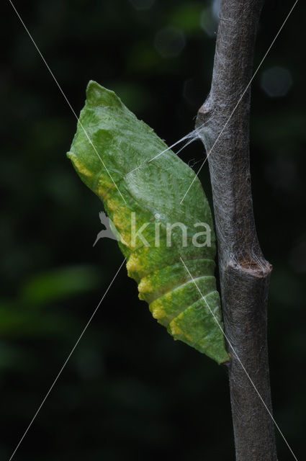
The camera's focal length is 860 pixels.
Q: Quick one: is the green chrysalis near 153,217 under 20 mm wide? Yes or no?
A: Yes
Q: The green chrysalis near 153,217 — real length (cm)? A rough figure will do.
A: 3 cm
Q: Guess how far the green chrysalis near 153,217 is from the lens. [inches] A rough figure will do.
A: 3 in
